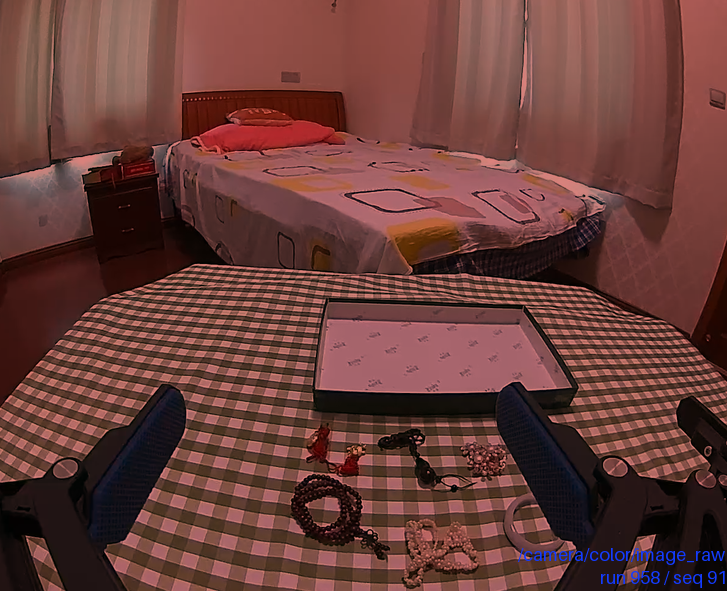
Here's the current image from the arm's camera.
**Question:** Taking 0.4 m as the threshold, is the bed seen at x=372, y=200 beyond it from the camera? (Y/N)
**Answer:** Y

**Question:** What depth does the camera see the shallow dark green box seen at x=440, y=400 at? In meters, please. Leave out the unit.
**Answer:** 0.402

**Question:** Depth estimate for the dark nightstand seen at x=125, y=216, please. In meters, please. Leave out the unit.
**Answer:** 1.833

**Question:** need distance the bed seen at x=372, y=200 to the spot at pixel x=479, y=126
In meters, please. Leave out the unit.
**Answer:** 1.330

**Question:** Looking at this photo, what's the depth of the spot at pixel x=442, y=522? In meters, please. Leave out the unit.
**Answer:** 0.292

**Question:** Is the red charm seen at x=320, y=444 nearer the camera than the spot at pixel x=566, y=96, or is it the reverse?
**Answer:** red charm seen at x=320, y=444

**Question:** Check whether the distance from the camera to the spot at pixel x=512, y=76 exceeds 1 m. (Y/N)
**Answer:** Y

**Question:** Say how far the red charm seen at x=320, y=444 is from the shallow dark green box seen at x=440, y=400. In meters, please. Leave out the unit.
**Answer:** 0.139

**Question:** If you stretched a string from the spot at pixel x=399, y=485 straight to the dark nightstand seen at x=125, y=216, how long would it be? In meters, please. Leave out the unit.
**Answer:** 2.156

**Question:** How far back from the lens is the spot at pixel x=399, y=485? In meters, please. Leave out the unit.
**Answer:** 0.330

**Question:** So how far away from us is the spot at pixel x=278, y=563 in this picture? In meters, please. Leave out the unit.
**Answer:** 0.245

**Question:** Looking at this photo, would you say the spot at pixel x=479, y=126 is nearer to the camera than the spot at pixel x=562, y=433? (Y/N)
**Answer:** N

